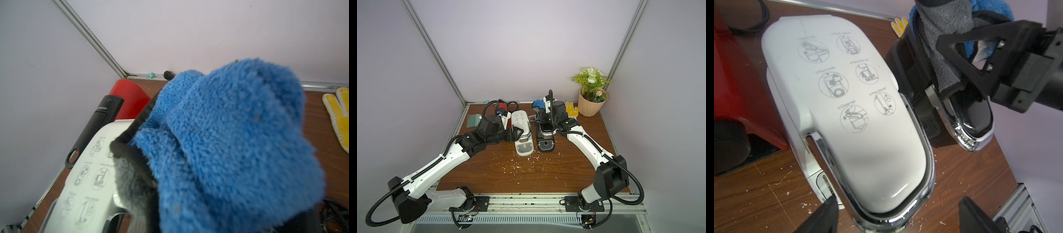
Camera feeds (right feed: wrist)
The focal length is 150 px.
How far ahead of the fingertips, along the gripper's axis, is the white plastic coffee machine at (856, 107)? Roughly 0.052 m
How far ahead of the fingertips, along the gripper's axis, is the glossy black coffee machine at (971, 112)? Roughly 0.120 m
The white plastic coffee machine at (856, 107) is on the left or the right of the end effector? Left
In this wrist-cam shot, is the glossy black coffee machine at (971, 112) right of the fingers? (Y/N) Y
